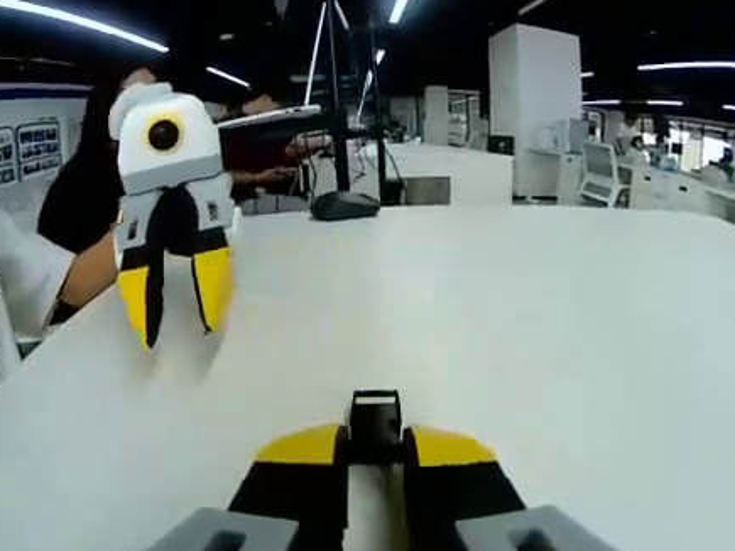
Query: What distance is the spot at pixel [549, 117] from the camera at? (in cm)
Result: 384.8
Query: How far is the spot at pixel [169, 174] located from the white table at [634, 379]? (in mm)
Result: 319
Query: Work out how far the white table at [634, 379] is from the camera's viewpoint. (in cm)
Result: 14.6
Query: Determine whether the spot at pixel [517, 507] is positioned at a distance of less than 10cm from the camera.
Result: yep
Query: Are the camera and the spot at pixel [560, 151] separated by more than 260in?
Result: nope
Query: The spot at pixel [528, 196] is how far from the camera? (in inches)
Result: 165.0
